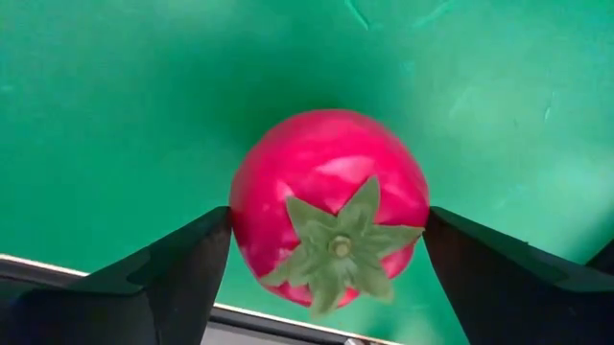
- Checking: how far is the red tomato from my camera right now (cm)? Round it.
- about 9 centimetres
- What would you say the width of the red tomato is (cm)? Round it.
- about 6 centimetres
